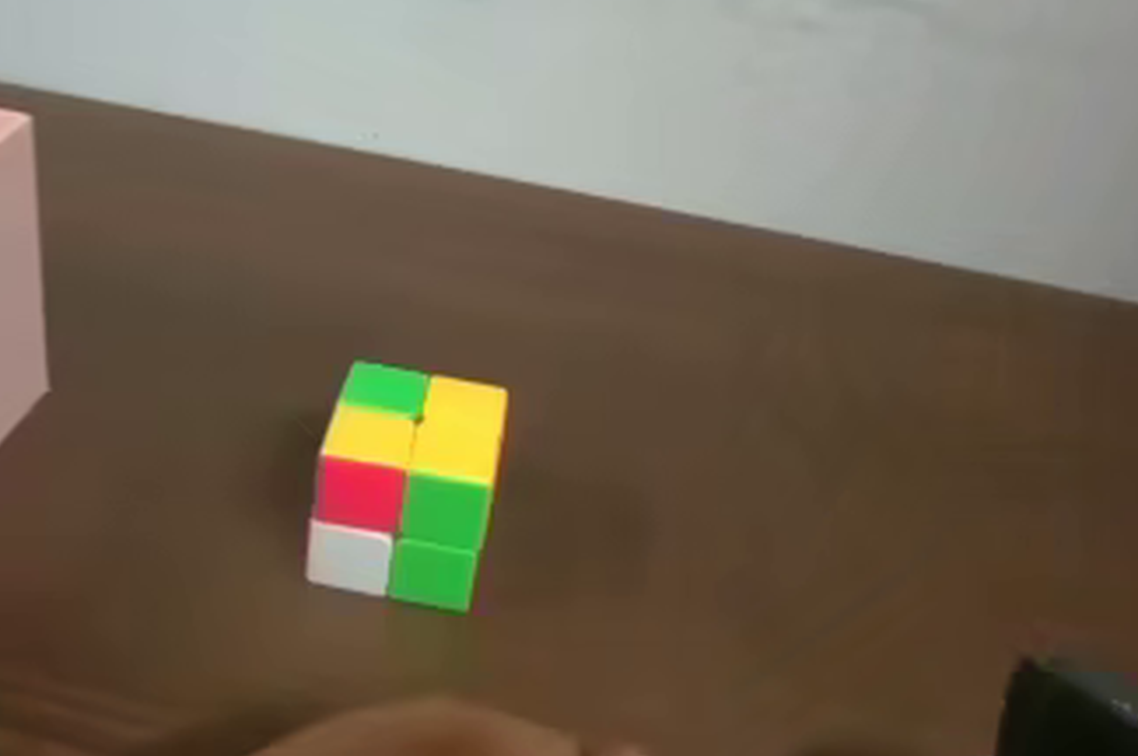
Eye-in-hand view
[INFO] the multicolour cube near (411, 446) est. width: 2.0 inches
